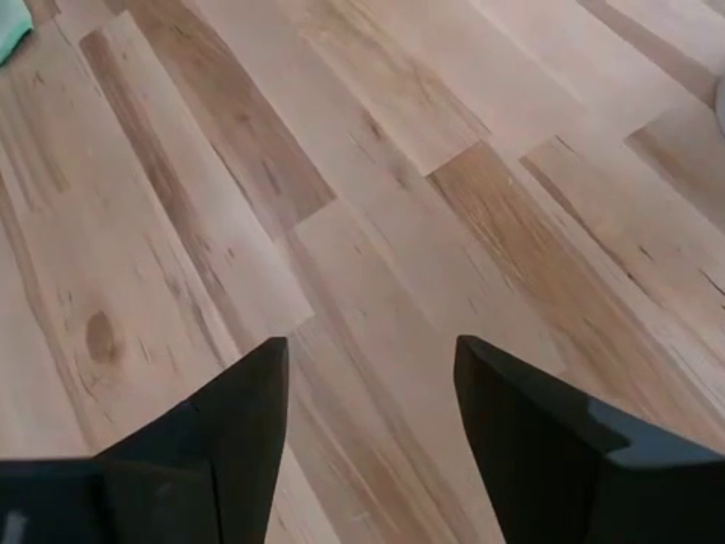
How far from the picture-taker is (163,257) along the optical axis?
0.894 ft

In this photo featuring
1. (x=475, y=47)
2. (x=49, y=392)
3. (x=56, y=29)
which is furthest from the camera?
(x=56, y=29)

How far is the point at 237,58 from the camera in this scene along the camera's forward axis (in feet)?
1.028

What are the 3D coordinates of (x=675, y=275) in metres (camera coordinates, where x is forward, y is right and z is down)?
(0.231, 0.142, 0.002)

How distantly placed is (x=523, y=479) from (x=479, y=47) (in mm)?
268

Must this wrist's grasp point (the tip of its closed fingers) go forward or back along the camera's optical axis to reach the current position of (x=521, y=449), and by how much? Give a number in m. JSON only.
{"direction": "back", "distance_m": 0.032}

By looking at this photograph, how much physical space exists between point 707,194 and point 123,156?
32.3 centimetres

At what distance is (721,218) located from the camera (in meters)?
0.236

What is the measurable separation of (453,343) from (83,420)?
19.5 cm

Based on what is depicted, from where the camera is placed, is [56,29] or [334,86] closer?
[334,86]

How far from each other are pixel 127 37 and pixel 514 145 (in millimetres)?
276

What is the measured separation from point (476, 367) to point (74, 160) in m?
0.312

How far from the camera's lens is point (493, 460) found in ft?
0.286

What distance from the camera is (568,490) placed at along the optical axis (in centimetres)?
6.6

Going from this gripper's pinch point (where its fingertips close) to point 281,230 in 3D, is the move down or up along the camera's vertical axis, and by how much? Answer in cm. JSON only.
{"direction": "up", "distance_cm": 4.2}

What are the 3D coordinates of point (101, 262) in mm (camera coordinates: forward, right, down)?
(278, -154, -6)

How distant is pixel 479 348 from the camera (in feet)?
0.328

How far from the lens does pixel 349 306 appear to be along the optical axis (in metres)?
0.248

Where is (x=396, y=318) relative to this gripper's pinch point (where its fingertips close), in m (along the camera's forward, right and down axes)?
(0.133, 0.013, 0.004)

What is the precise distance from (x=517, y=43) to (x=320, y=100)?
0.116m

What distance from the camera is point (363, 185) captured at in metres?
0.269

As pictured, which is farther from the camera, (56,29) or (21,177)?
(56,29)

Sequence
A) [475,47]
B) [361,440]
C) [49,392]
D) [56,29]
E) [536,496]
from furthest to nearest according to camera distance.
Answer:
[56,29] → [475,47] → [49,392] → [361,440] → [536,496]

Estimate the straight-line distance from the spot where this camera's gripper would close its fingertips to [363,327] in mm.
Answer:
134

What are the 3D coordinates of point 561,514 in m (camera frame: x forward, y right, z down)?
(0.068, 0.027, 0.033)

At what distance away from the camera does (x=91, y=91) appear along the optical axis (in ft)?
1.063

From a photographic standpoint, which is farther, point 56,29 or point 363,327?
point 56,29
